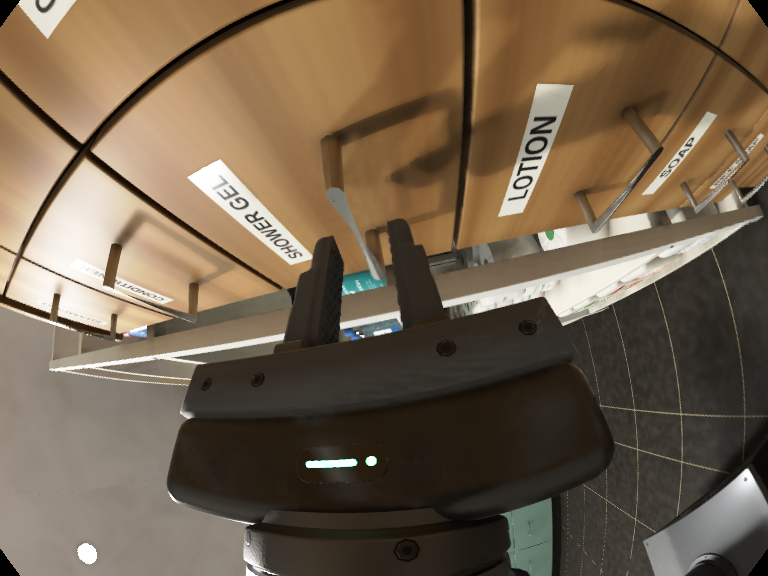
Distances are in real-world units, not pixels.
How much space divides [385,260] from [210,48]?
20.7 centimetres

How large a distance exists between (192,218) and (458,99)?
0.156m

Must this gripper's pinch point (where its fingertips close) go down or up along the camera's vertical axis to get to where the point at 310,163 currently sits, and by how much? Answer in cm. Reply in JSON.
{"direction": "up", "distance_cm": 3.5}

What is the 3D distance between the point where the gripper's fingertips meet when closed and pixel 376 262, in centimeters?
1.8

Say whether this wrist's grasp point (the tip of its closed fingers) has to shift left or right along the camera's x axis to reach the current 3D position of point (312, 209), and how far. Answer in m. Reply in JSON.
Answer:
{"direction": "left", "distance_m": 0.032}

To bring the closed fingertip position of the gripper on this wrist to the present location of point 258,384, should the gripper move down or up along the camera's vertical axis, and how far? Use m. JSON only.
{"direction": "down", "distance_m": 0.051}

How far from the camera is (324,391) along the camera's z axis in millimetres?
62

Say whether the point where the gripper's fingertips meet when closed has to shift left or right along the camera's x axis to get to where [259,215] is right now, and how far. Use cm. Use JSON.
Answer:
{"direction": "left", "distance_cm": 6.3}

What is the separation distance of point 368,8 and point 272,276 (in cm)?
21.5

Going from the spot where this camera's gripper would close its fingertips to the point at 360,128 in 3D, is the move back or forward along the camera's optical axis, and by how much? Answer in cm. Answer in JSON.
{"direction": "back", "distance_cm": 4.4}

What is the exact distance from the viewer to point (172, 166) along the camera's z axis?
0.097 meters

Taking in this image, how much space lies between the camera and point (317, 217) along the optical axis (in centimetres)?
16.7

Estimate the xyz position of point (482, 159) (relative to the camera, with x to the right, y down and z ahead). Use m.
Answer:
(0.055, -0.071, 0.138)

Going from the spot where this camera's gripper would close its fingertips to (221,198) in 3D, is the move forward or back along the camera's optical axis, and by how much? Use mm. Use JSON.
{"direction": "back", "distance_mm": 24}

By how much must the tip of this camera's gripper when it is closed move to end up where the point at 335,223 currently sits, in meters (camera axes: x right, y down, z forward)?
(-0.021, -0.017, 0.025)

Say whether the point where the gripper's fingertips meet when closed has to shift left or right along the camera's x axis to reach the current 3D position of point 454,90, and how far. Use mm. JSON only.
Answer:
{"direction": "right", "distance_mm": 40}

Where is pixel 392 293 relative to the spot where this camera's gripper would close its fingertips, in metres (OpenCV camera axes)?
(0.019, 0.030, 0.115)

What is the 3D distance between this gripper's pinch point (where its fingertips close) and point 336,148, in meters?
0.058

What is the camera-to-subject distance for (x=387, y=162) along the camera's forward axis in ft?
0.434

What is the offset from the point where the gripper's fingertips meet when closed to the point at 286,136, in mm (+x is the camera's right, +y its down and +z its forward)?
(-32, -41, -48)
